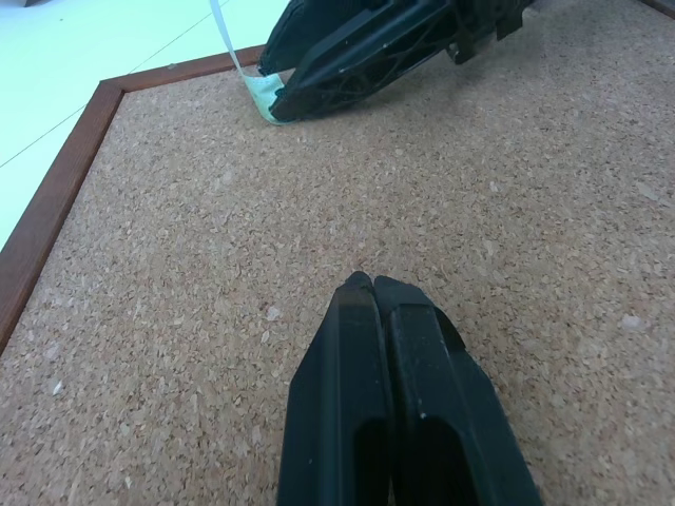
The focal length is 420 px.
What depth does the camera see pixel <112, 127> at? About 19.2 cm.
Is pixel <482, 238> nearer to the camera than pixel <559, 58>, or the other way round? It looks like pixel <482, 238> is nearer.
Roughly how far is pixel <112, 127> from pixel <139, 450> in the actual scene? Looks like 15.8 cm.
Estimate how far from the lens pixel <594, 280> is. Approximately 10.0 cm.
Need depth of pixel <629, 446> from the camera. 7.6 cm or so.
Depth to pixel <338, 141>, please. Around 15.4 cm.
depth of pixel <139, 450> 9.1 cm.
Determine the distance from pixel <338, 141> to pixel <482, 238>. It's about 6.8 cm.
